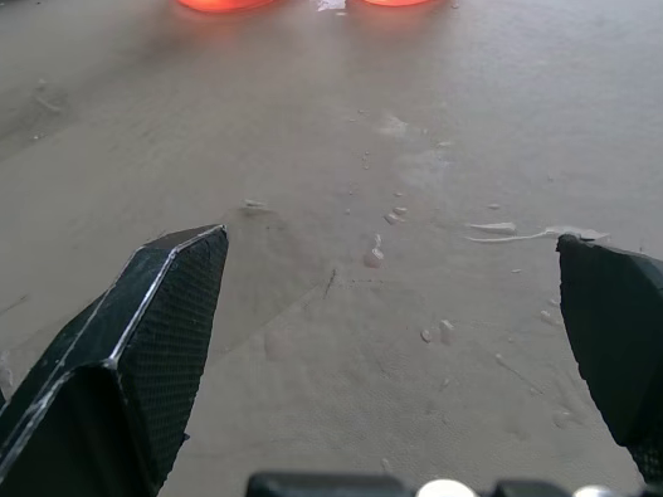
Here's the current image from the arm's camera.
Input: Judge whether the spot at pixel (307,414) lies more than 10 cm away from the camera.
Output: Yes
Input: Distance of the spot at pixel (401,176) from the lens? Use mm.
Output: About 176 mm.
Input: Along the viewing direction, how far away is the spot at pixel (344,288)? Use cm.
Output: Approximately 15.1 cm.
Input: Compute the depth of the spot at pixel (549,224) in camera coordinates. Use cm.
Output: Looks like 15.4 cm.
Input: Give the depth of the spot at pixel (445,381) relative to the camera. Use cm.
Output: Its depth is about 12.6 cm.
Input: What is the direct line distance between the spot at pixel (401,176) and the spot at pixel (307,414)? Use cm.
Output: About 8.9 cm apart.
